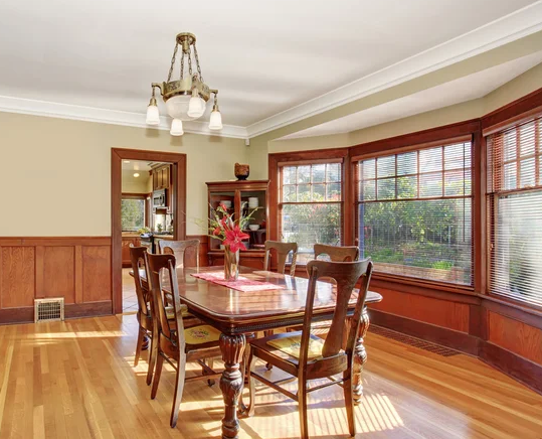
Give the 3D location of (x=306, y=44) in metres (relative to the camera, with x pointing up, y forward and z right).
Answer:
(1.40, 3.24, 0.28)

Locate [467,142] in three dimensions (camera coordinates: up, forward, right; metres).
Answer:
(0.74, 3.89, 1.88)

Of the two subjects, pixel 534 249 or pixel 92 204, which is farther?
pixel 92 204

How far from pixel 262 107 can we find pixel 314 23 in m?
2.15

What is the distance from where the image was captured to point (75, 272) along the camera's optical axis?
5.02 metres

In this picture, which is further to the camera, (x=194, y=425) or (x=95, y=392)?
(x=95, y=392)

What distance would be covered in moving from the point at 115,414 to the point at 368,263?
71.2 inches

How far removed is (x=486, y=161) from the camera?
3682 millimetres

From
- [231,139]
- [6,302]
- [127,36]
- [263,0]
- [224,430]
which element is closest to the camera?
[224,430]

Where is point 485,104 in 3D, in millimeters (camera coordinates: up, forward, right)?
(1044, 3693, 1941)

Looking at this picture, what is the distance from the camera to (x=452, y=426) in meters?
2.38

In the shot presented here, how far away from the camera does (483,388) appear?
2.95m

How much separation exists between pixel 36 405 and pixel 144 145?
3.60m

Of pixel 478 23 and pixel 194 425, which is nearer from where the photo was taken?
pixel 194 425

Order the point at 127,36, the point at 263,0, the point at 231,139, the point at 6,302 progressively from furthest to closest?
the point at 231,139 → the point at 6,302 → the point at 127,36 → the point at 263,0

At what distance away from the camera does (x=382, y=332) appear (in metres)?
4.40

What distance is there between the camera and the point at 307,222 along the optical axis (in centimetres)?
541

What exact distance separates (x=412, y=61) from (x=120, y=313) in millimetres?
4460

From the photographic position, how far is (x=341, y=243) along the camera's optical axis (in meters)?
5.14

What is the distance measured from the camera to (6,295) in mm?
4648

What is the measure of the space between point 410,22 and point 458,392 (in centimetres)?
264

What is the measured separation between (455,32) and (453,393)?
2621 millimetres

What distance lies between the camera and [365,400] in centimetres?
272
